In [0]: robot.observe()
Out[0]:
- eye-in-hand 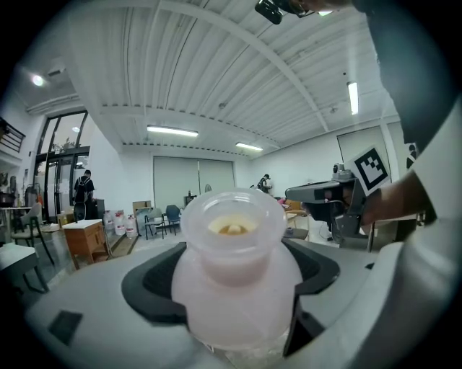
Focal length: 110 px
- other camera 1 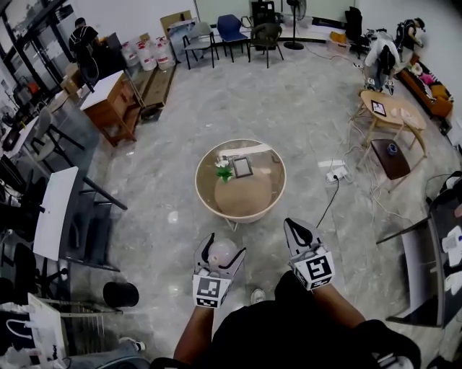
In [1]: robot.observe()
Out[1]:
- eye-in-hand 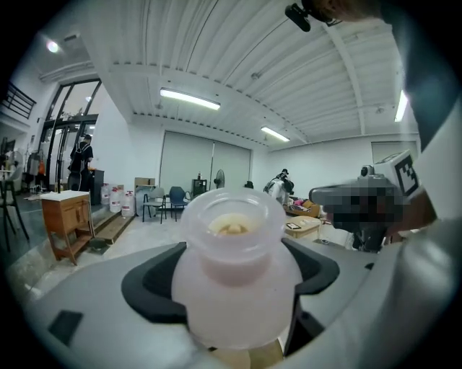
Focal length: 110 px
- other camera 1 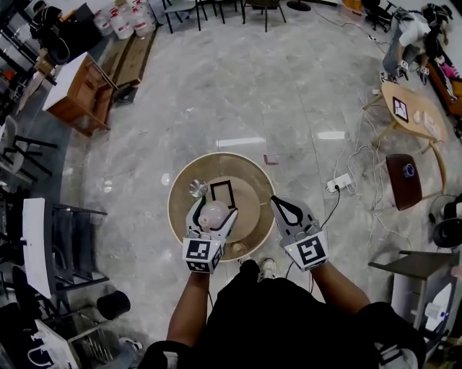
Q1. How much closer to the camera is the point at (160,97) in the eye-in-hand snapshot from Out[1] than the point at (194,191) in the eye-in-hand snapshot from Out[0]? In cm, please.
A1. 229 centimetres

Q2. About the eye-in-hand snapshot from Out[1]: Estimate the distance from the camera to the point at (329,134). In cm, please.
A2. 254 centimetres

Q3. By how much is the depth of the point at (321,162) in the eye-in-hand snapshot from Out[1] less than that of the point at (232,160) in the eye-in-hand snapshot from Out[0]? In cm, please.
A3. 212 centimetres

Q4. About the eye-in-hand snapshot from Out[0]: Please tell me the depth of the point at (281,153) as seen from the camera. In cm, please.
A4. 413 centimetres

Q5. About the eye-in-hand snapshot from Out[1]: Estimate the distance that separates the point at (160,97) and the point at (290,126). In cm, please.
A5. 339 centimetres

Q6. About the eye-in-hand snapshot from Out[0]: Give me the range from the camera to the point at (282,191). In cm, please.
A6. 415 centimetres

